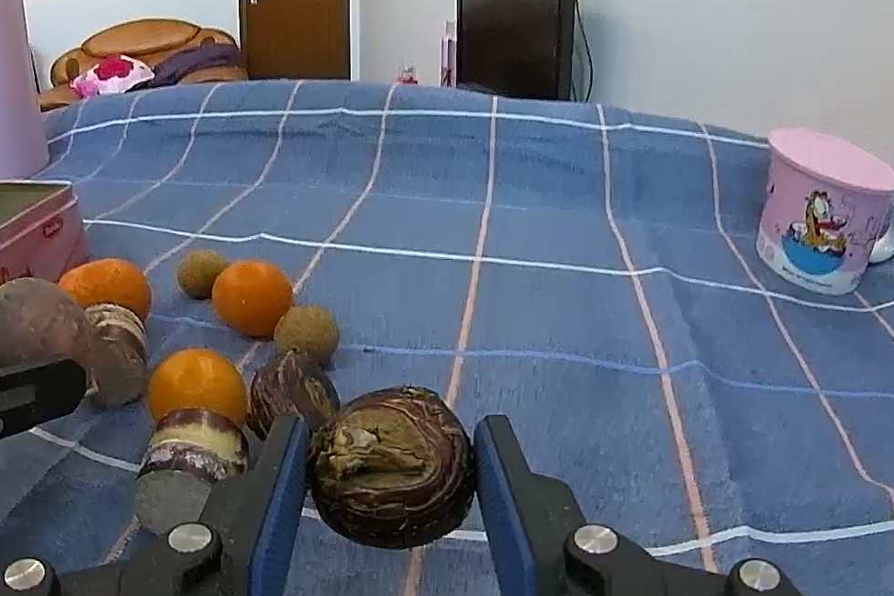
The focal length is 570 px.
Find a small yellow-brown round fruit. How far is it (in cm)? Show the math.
Position in the image: (306, 330)
Edges: (279, 321), (338, 341)
Apparent size = √((338 − 279)² + (341 − 321)²) = 62 px
Physical size ≈ 2.5 cm
Distance from the camera = focal length × physical size ÷ apparent size = 570 × 2.5 ÷ 62 = 23.0 cm
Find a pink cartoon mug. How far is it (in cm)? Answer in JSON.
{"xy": [836, 209], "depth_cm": 25.6}
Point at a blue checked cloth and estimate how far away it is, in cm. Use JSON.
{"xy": [555, 267], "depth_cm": 30.3}
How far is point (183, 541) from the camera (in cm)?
7.1
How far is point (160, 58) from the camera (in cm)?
335.5
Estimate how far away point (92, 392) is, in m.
0.198
